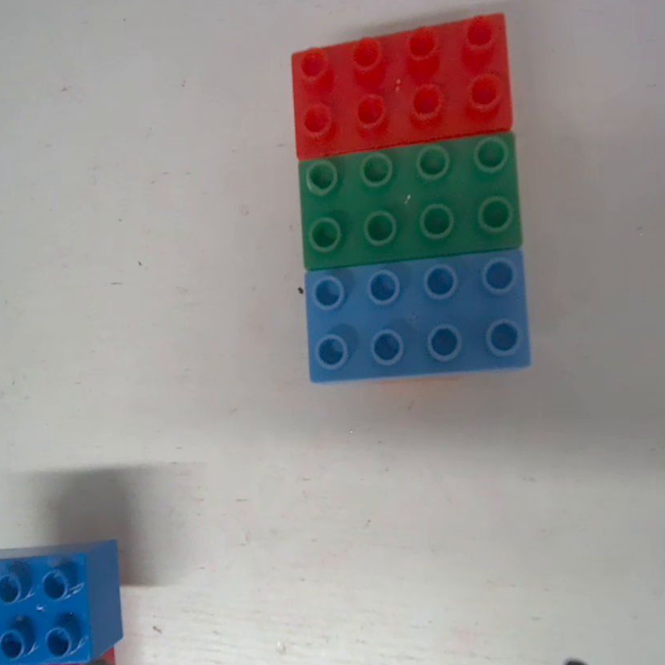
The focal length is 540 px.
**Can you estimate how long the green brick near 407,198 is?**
6.3 centimetres

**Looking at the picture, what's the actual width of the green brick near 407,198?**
3.1 centimetres

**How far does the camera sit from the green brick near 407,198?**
15.9 centimetres

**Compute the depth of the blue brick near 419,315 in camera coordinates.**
15.6 centimetres

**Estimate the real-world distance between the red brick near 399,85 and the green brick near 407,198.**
3.2 centimetres

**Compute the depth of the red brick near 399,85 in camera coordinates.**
16.1 centimetres

